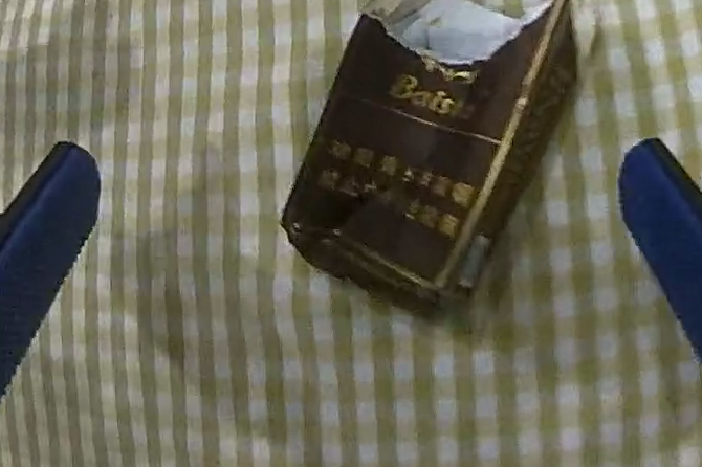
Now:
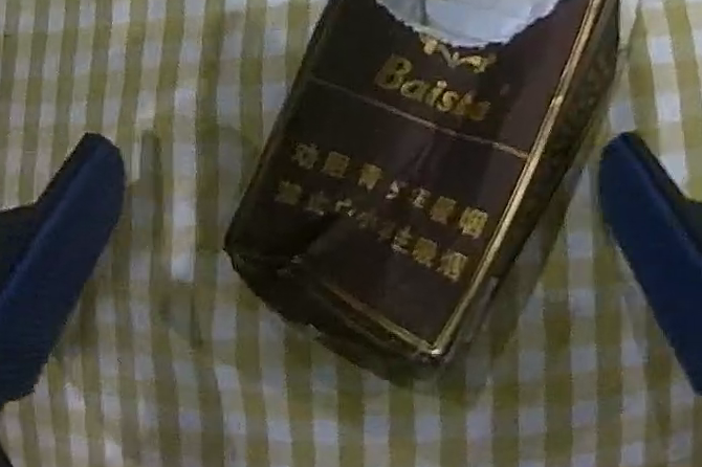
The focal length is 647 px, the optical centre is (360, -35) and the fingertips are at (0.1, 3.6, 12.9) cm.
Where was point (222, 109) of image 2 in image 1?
[276, 120]
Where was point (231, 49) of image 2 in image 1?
[280, 74]
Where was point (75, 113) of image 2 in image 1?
[158, 130]
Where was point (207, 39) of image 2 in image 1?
[262, 66]
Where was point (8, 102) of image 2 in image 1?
[99, 125]
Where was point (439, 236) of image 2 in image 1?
[438, 204]
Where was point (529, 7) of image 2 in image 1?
[504, 32]
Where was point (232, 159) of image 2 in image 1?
[285, 158]
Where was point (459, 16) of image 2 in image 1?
[453, 41]
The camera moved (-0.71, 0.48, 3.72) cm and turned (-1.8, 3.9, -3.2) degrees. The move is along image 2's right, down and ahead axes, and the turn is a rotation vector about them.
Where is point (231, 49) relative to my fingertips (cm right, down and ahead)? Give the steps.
In image 1: (280, 74)
Lens distortion: small
Without the rotation = (280, 74) rotated by (1.8, -3.9, 3.2) degrees = (230, 48)
Parallax in x = 230 - 231 = -1 px, too small to triangulate
Depth: about 13.5 cm
Right of the camera = (x - centre x) * depth / focal length = (231 - 360) * 13.5 / 647 = -2.7 cm
Down from the camera = (y - centre y) * depth / focal length = (49 - (-35)) * 13.5 / 647 = 1.8 cm
From the fingertips = (right, down, depth) - fingertips = (-2.7, 1.8, 13.5) - (0.1, 3.6, 12.9) = (-2.8, -1.8, 0.6) cm
Between the fingers? maybe
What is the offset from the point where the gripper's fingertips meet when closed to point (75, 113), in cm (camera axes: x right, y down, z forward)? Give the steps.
In image 1: (158, 130)
Lens distortion: too large to triangulate
Depth: about 13.6 cm
Right of the camera: about -6.5 cm
Down from the camera: about 3.4 cm
From the fingertips = (right, down, depth) - fingertips = (-6.5, 3.4, 13.6) - (0.1, 3.6, 12.9) = (-6.6, -0.2, 0.7) cm
Between the fingers? no
